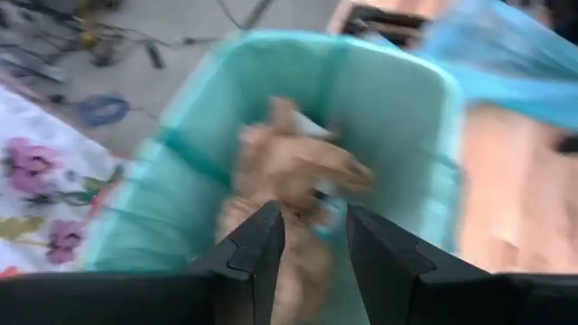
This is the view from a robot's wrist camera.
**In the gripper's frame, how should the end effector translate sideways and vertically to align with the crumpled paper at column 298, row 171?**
Left: 5 millimetres, down: 34 millimetres.

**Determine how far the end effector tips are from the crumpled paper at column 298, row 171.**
Roughly 139 millimetres.

